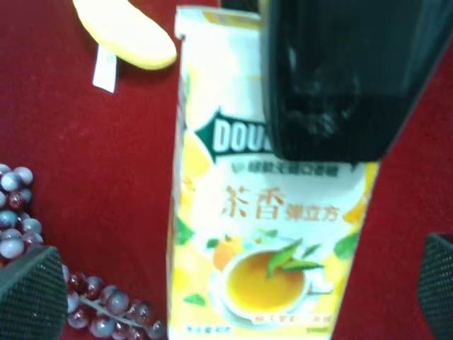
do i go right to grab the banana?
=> No
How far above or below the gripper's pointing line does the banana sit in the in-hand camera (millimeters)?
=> 38 up
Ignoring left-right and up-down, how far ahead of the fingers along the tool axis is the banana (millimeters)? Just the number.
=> 304
